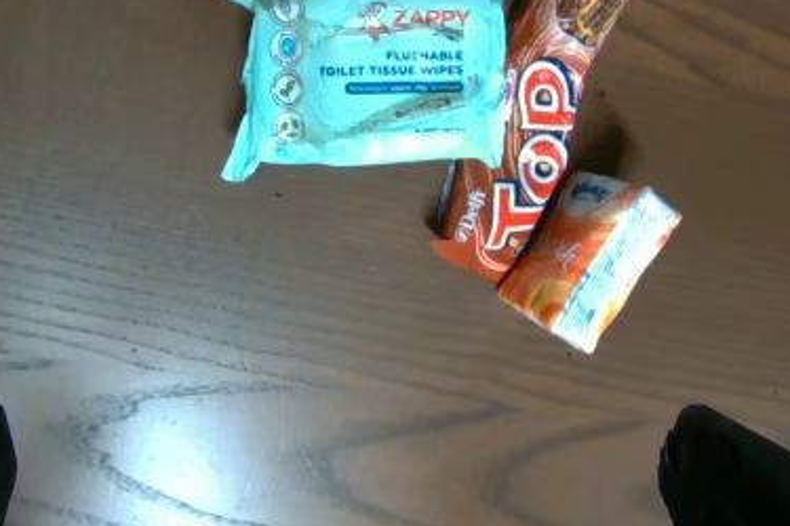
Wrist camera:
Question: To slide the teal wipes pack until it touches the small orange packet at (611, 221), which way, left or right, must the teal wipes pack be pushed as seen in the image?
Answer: right

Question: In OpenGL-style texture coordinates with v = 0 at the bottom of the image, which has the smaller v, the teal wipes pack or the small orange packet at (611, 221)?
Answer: the small orange packet

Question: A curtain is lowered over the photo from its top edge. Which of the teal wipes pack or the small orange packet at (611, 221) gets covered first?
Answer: the teal wipes pack

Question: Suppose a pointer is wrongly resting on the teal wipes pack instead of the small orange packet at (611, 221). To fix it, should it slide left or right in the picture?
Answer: right

